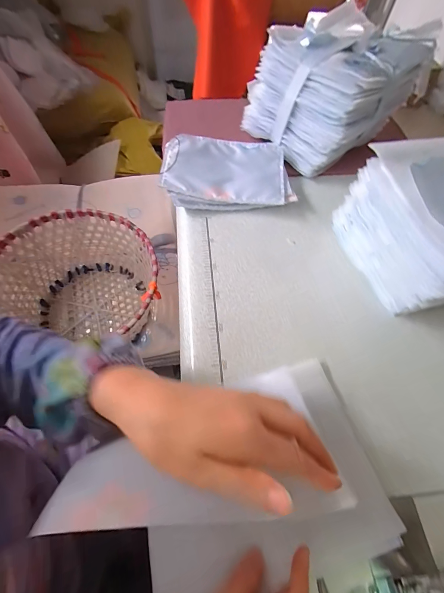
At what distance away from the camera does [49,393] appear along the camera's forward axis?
222mm

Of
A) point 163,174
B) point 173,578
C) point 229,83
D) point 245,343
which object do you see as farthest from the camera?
point 229,83

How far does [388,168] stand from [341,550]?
41.0 cm

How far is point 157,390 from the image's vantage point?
214mm

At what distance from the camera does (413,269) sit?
328 mm

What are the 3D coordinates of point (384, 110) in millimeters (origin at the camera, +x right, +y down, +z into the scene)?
(293, -335, 500)

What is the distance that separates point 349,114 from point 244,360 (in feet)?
1.308

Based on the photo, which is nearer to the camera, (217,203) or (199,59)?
(217,203)

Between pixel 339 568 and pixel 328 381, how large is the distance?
17.1cm

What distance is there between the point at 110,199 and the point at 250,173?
0.827 m

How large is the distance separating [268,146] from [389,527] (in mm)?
555

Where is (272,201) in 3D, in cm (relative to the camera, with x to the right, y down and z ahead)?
(8.4, -15.8, 46.1)

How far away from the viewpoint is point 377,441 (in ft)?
1.052

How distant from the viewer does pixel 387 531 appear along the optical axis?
0.266 metres

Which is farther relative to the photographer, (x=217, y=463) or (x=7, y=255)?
(x=7, y=255)

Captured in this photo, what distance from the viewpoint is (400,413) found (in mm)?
343

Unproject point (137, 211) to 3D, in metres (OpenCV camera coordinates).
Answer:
(-0.334, -0.338, 1.099)

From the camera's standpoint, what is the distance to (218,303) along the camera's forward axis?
39.1 cm

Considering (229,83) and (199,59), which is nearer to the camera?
(199,59)

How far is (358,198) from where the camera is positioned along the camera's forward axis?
0.390 m

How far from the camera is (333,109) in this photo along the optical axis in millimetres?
420

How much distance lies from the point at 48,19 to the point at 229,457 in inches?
70.05

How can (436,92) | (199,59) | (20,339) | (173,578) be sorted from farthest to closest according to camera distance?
(436,92), (199,59), (20,339), (173,578)
